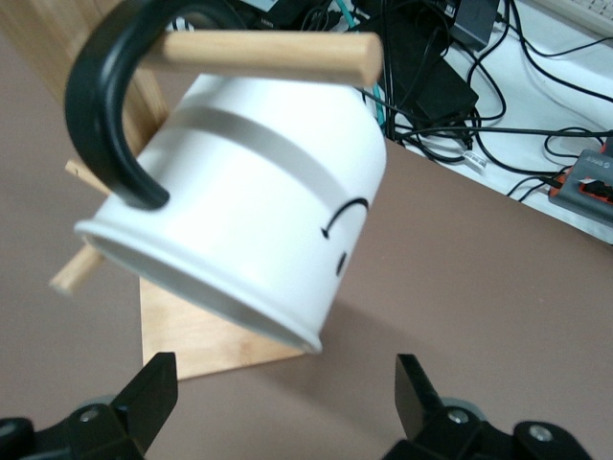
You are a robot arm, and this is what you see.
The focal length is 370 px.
How much space is there between your fingertips and the wooden stand at (48, 31) in m? A rough figure will do. Number only.
Answer: 0.14
